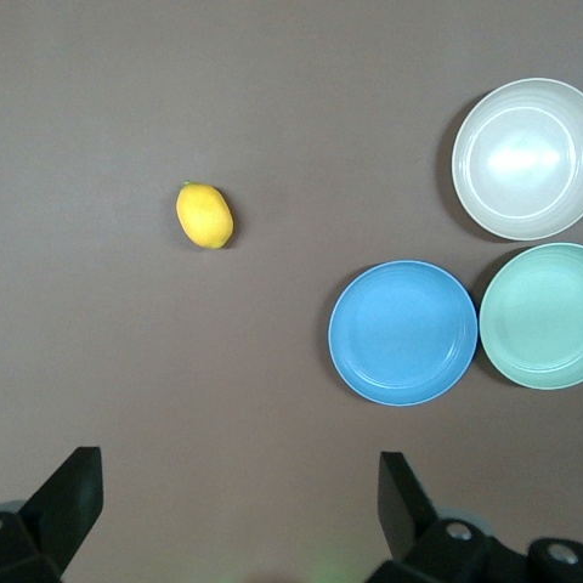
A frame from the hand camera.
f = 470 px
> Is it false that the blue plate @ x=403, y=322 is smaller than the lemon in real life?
Yes
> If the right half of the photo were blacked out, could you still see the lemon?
Yes
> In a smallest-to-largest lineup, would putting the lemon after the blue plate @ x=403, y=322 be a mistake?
Yes
